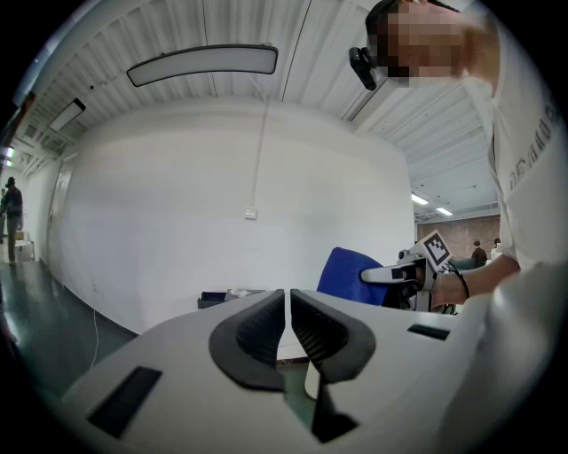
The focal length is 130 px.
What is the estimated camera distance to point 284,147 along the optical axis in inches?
41.30

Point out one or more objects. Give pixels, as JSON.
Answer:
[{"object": "ceiling strip light", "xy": [202, 65]}]

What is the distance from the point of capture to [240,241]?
3.019ft

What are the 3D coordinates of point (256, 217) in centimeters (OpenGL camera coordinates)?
(-20.7, 5.0, -95.3)

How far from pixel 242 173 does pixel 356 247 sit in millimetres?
1134

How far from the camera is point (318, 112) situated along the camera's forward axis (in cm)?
116.9

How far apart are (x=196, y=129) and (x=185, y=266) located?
116.6cm

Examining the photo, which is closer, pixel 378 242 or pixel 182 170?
pixel 182 170

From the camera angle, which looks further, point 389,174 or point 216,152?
point 389,174

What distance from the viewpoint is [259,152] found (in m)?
1.004

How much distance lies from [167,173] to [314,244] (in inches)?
52.40

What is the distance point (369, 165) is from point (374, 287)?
146.5 centimetres

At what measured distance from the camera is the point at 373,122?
1.026m

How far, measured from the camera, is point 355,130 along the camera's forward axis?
3.978 feet

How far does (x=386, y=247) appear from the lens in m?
1.171

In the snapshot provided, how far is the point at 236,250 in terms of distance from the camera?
2.981 ft

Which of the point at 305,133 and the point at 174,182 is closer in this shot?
the point at 174,182

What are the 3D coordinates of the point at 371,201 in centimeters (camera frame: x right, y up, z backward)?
(85.3, 22.5, -117.6)
